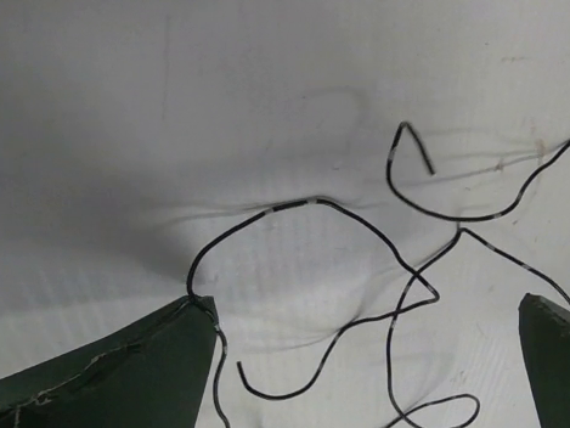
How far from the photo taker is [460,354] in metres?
0.225

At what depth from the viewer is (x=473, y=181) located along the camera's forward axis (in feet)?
0.560

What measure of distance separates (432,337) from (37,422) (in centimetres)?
16.9

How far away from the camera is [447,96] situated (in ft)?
0.493

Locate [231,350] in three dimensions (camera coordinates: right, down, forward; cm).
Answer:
(-1.8, 4.8, 18.4)

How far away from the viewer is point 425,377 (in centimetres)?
22.8

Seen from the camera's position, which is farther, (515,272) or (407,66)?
(515,272)

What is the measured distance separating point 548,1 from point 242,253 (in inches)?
4.57

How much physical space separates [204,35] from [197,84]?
0.012 metres

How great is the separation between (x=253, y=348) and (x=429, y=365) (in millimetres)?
86

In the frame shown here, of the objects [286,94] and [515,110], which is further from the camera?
[515,110]

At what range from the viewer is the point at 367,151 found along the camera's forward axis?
0.154 m

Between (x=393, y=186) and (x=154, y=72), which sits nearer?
(x=154, y=72)

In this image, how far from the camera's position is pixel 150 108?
0.132 m

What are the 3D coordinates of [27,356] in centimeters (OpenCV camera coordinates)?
(-7.4, 4.2, 16.3)

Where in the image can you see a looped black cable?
(456,231)

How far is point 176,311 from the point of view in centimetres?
12.7

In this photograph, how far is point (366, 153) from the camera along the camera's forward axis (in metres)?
0.154
